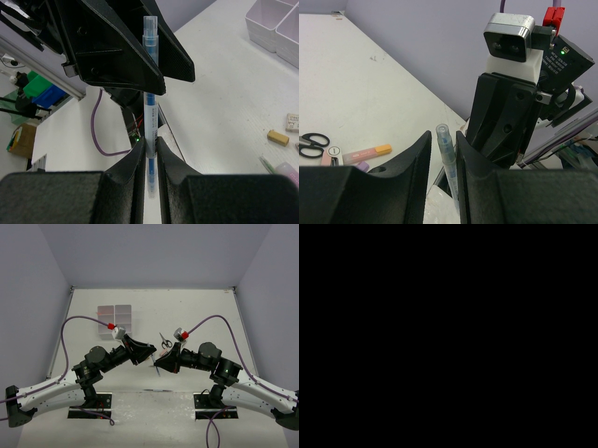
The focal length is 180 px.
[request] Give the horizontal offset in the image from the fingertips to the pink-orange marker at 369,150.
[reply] Roughly 187 mm left.
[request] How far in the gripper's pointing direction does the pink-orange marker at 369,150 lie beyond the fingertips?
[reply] 143 mm ahead.
